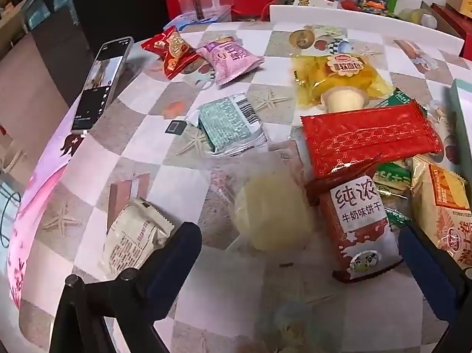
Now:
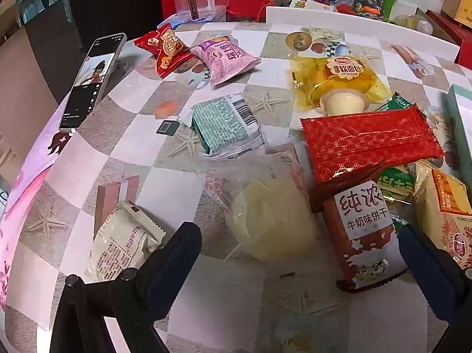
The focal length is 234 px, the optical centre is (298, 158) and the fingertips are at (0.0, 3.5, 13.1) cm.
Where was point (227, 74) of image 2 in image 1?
[231, 74]
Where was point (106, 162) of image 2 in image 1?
[117, 161]
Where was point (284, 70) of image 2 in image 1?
[287, 68]
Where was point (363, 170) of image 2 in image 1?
[360, 165]
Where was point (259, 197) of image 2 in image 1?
[259, 192]
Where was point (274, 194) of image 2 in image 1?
[273, 189]
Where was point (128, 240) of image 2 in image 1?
[139, 233]
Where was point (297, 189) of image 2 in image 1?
[295, 184]
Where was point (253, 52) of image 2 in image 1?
[256, 52]
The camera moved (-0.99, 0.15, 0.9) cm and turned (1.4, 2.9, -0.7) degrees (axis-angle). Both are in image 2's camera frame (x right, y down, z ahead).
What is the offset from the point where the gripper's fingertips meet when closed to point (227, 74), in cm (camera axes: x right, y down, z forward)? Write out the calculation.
In image 1: (231, 74)
Lens distortion: small
With the camera's turn undone = (231, 74) rotated by (-1.4, -2.9, 0.7) degrees = (220, 78)
Parallax in x = 220 - 227 = -7 px, too small to triangulate
Depth: about 25.0 cm
Right of the camera: about -8.3 cm
Down from the camera: about -9.7 cm
From the fingertips = (right, down, depth) - fingertips = (-8.3, -9.7, 25.0) - (0.0, 3.5, 13.1) = (-8.3, -13.2, 11.9) cm
Would the fingertips close on that exact spot? no
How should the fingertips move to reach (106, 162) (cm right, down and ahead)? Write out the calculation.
In image 1: (117, 161)
Lens distortion: too large to triangulate
Depth: about 18.1 cm
Right of the camera: about -19.9 cm
Down from the camera: about 0.4 cm
From the fingertips = (right, down, depth) - fingertips = (-19.9, 0.4, 18.1) - (0.0, 3.5, 13.1) = (-19.9, -3.1, 5.0) cm
Would the fingertips close on that exact spot? no
